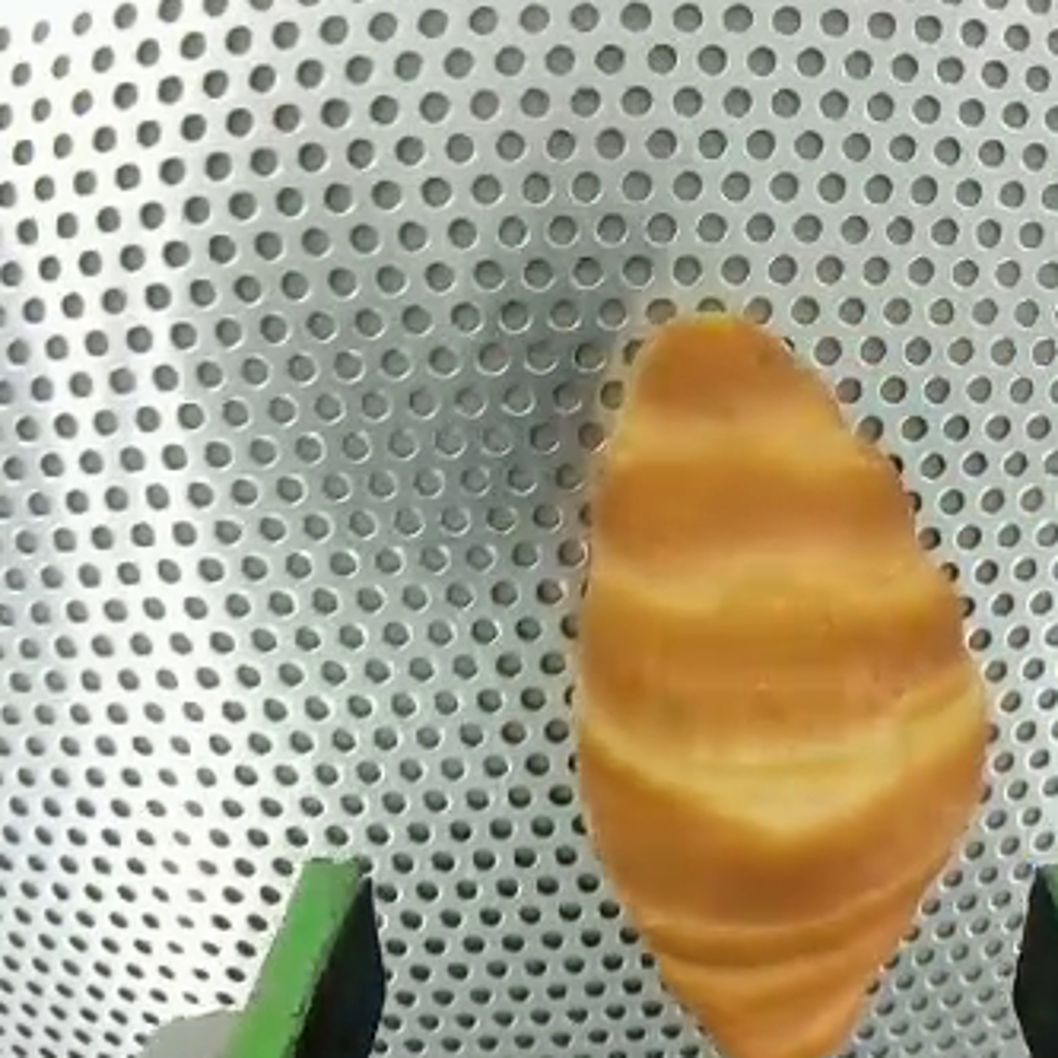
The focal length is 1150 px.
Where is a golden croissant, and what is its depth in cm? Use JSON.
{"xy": [773, 687], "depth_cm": 16.3}
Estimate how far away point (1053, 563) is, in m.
0.212
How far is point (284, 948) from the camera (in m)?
0.111
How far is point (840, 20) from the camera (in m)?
0.175
